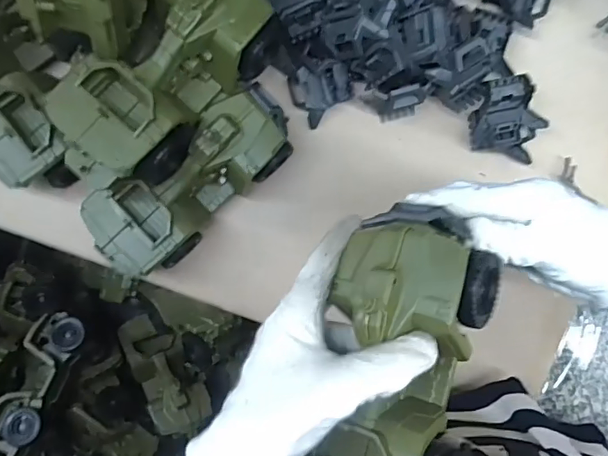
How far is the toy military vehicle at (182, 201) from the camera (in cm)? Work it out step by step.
Edge pixels: (95, 246), (286, 126)
Physical size ≈ 19.6 cm
Size in the image = √((286 − 95)² + (246 − 126)²) = 226 px
Focal length ≈ 520 px
Depth = focal length × physical size ÷ size in the image = 520 × 19.6 ÷ 226 = 45.1 cm
